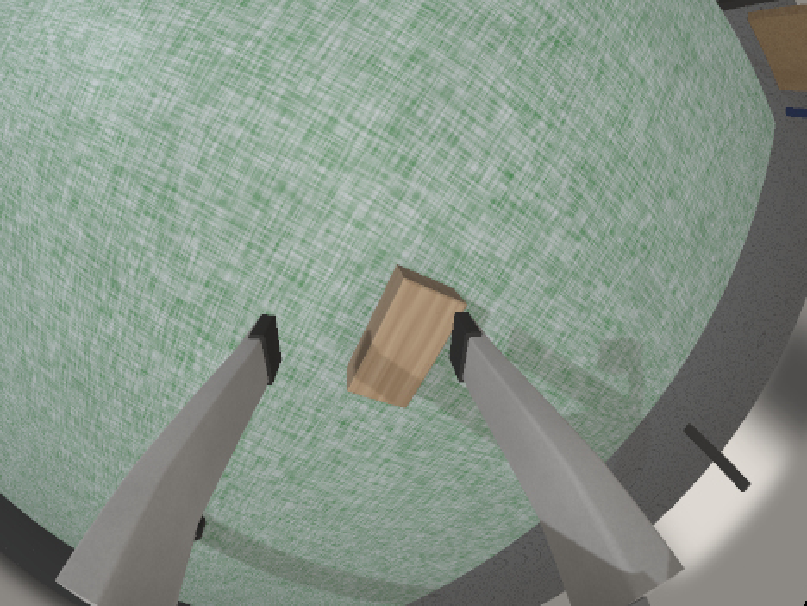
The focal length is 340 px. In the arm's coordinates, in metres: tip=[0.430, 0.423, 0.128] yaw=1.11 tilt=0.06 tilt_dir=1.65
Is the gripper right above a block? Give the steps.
Block: at (402, 337)
Going straight down, the gripper lands at: (359, 291)
Error right in the picture ~ 0.023 m
Error up in the picture ~ -0.017 m
Picture right, in the arm's axes = (cos(yaw), sin(yaw)) = (cos(1.11), sin(1.11)) = (0.445, 0.896)
Picture up, in the arm's axes = (-sin(yaw), cos(yaw)) = (-0.896, 0.445)
Move = error right * picture right + error up * picture up = 0.023 * (0.445, 0.896) + (-0.017) * (-0.896, 0.445) = (0.025, 0.013) m
New position = tip + move = (0.430, 0.423) + (0.025, 0.013) = (0.455, 0.436) m
Distance to move = sqrt(0.025**2 + 0.013**2) = 0.028 m
Lined up (within 0.02 m)? 0.028 >= 0.02, so no
